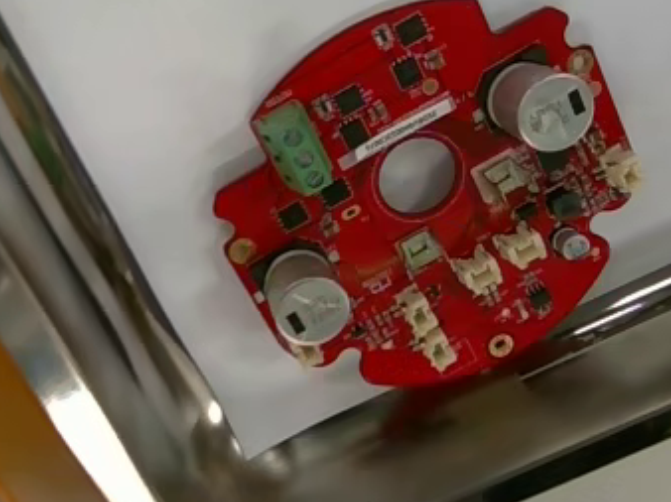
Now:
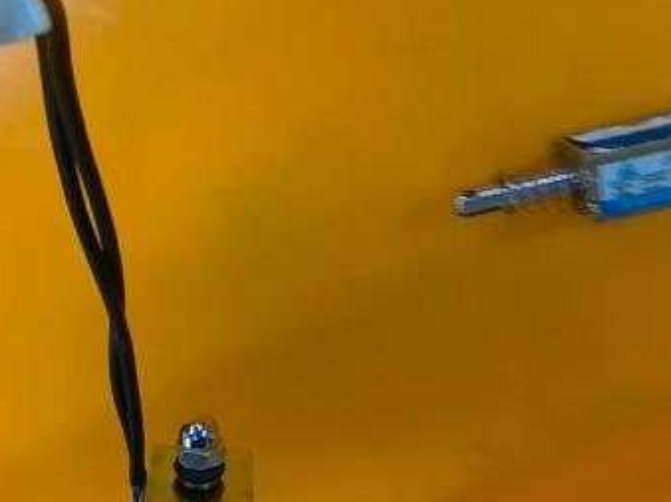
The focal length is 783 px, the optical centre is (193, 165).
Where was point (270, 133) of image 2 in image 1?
out of view
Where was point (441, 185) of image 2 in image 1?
out of view
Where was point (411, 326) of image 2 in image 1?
out of view
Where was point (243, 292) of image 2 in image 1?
out of view
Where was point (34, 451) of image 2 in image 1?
out of view
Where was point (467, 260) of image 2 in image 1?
out of view
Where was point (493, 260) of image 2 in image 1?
out of view
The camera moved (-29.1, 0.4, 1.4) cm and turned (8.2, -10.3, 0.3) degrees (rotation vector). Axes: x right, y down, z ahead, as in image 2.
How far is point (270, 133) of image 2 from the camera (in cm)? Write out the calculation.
Match in image 1: out of view, so can't triangulate
Depth ≈ 15.3 cm
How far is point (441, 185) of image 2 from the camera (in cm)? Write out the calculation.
Match in image 1: out of view, so can't triangulate
Depth ≈ 15.6 cm
